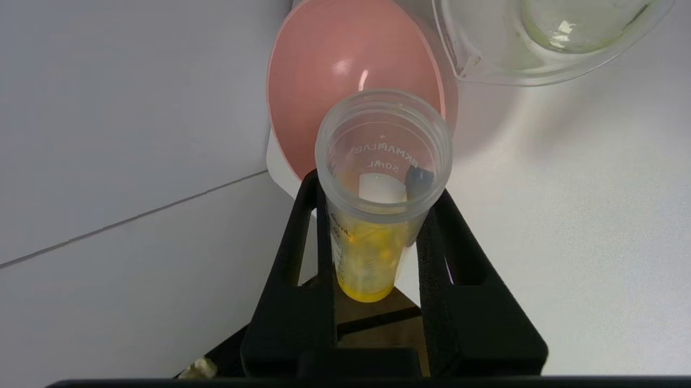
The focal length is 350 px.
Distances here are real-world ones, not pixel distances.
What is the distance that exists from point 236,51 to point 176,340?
1.443 feet

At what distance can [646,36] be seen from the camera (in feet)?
0.61

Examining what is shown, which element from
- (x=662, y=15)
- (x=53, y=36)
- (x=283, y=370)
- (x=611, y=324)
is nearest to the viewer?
(x=283, y=370)

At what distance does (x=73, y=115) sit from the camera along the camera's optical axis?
236 mm

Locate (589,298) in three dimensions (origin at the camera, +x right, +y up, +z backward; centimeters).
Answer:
(17.3, -7.4, -24.7)

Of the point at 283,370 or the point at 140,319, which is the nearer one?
the point at 283,370

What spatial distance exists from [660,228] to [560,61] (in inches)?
4.60

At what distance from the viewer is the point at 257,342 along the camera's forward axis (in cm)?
6.7

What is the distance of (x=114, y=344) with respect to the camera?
1.347 feet

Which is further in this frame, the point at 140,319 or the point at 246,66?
the point at 140,319

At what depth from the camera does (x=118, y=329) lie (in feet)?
1.31

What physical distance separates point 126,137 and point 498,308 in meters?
0.30

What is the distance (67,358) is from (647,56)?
21.44 inches

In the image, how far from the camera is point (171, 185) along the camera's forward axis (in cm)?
33.7

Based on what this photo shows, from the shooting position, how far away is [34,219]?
256mm

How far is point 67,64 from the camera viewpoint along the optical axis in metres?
0.22

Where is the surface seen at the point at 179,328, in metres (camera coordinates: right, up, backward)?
(-0.245, -0.198, -0.510)

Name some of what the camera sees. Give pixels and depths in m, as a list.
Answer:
- pink bowl (346,65): 0.276 m
